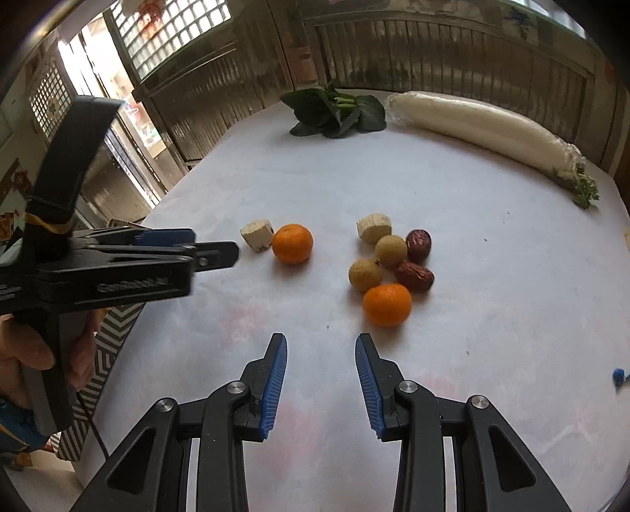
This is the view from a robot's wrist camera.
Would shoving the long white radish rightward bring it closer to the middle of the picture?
no
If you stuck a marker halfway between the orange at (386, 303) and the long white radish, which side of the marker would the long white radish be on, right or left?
right
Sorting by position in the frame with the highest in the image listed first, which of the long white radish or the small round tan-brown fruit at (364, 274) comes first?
the long white radish
